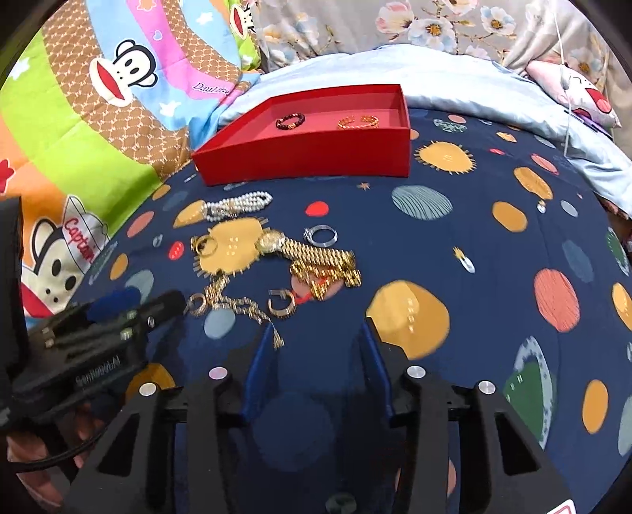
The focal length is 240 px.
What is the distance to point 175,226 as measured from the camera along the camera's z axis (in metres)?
0.238

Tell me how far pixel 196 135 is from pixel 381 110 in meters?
0.365

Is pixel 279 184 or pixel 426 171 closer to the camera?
pixel 426 171

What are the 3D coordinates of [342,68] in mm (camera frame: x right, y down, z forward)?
(84, -663, 619)

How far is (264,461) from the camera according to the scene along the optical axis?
0.300 feet

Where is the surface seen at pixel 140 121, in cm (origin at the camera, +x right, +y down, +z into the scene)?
(-36.5, -29.7, 33.8)

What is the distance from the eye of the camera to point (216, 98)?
1.481 ft

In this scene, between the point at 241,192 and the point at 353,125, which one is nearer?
the point at 241,192

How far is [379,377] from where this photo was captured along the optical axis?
8.0 cm

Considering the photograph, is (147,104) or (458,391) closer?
(458,391)

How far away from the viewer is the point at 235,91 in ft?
1.682

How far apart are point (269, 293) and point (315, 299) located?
3.1 cm

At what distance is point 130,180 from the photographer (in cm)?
30.1

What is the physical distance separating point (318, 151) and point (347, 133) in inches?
1.31

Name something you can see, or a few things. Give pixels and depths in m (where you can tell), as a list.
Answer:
- clover chain necklace [216,290]
- gold bracelet [357,121]
- pearl bracelet [241,204]
- red tray [307,157]: 0.215 m
- silver ring [320,236]
- dark bead bracelet [290,119]

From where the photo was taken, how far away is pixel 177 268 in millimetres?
193

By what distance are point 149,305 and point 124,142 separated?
0.409 metres

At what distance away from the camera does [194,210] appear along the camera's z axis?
0.247 metres
